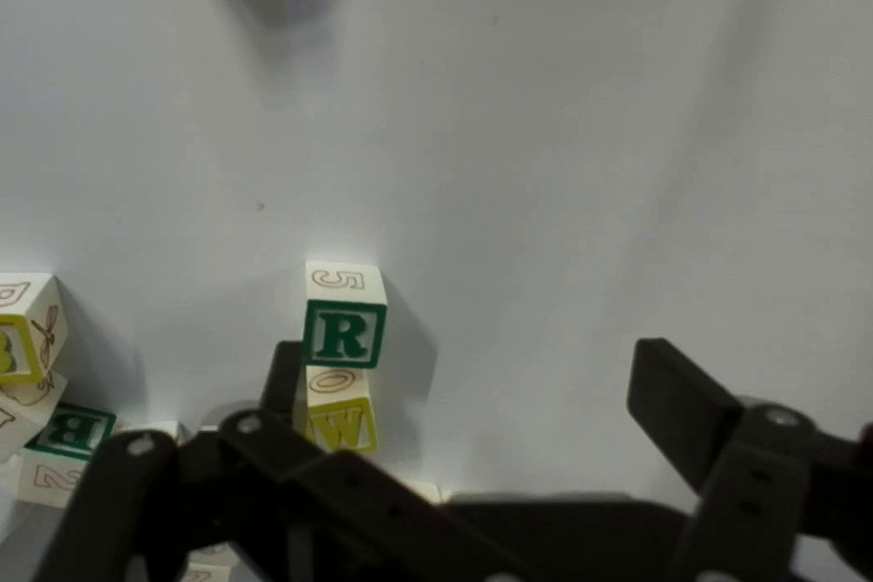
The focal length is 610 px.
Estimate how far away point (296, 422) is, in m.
0.132
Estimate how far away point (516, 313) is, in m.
0.261
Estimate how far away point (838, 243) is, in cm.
25.5
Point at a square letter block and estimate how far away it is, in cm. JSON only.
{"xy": [2, 318], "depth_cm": 20.8}
